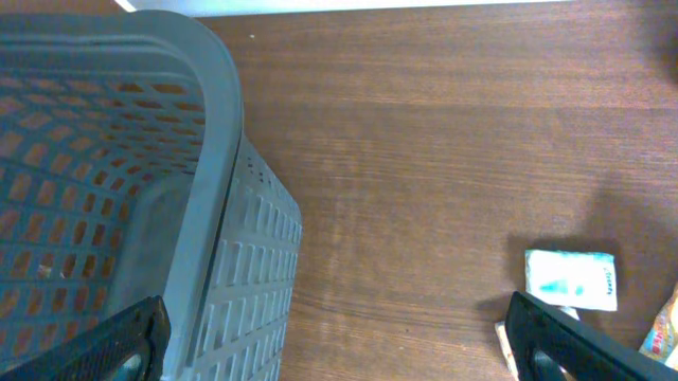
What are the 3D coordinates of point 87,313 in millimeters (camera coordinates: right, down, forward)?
(-292, 142, 393)

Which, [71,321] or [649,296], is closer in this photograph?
[649,296]

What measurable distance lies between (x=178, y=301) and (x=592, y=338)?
14.0 cm

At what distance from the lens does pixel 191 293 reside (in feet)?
0.47

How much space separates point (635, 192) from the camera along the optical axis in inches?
14.58

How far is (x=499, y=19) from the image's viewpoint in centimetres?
45.0

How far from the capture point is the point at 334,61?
48.6 cm

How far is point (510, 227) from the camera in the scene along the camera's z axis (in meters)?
0.39

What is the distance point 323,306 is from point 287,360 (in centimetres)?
7.4

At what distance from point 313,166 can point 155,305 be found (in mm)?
371

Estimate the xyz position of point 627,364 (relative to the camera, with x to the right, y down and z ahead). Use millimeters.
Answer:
(52, 31, 62)

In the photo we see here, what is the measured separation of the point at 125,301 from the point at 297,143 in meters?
0.29

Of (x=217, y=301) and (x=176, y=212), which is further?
(x=176, y=212)

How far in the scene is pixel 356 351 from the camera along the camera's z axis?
388mm

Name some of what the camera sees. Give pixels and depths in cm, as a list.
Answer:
- grey basket [126, 191]: 42.3 cm

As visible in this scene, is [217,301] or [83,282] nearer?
[217,301]

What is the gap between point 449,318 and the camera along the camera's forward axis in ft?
1.24

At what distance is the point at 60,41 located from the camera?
193 mm
